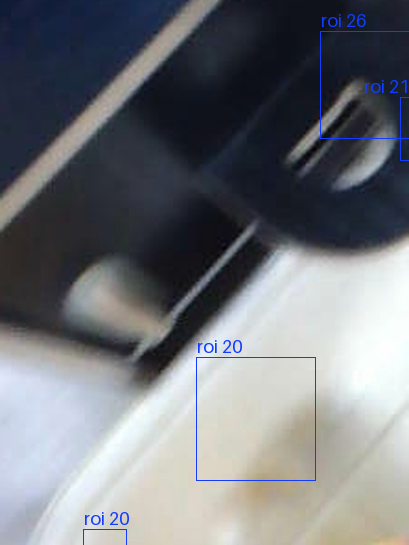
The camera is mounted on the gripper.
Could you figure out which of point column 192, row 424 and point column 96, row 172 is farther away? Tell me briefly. That's point column 192, row 424.
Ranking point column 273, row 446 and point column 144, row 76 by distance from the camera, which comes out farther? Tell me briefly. That would be point column 273, row 446.
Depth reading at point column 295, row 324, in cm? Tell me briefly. 15.5 cm, roughly.
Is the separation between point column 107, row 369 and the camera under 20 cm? Yep
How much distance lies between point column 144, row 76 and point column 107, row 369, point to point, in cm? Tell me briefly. Just about 6.5 cm.
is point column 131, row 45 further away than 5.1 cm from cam Yep
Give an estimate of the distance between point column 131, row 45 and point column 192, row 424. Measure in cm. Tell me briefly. Looks like 7.9 cm.
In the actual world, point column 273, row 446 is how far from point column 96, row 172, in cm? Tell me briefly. About 9.3 cm.
